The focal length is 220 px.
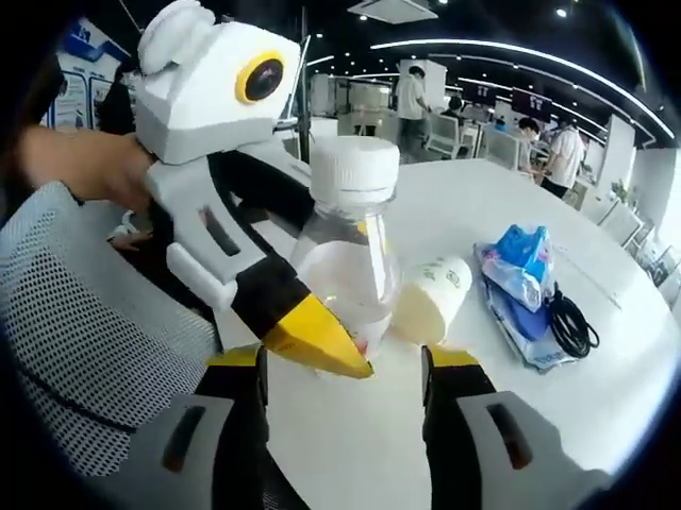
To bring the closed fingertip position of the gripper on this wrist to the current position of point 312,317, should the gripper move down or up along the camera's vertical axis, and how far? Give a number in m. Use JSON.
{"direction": "up", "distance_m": 0.030}

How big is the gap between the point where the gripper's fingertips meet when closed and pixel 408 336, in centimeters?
9.2

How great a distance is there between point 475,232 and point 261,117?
38.4cm

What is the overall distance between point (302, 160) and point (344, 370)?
0.789 meters

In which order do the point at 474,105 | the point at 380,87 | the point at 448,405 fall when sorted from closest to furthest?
1. the point at 448,405
2. the point at 474,105
3. the point at 380,87

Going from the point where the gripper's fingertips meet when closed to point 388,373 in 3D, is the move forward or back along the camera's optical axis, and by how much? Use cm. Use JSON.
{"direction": "forward", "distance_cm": 4.5}

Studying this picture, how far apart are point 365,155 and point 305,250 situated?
0.165ft

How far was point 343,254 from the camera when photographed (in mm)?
91

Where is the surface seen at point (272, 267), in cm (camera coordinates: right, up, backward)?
(-2.7, -0.6, -8.4)

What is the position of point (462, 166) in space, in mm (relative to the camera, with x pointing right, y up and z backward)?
(445, 320, -720)

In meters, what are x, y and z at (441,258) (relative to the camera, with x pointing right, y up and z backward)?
(0.101, -0.008, -0.219)

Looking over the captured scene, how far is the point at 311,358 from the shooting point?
0.274 feet

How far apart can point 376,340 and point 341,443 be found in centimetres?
10.2

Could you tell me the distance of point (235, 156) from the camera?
0.355ft

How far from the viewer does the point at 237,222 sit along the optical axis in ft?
0.279

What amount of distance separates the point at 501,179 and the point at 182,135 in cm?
91.9

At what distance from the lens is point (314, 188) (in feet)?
0.268

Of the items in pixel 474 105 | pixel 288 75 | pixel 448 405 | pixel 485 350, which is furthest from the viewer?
pixel 474 105

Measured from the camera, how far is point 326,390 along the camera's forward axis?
0.160 m

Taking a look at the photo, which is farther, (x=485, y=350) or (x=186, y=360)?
(x=485, y=350)

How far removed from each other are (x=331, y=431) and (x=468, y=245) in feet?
1.054

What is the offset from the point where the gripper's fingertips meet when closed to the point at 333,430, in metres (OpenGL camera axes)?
(-0.019, -0.083, -0.004)

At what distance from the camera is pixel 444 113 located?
7.439ft

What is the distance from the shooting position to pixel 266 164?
0.118 meters

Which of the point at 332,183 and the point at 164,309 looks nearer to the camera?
the point at 332,183

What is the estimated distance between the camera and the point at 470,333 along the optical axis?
200 millimetres
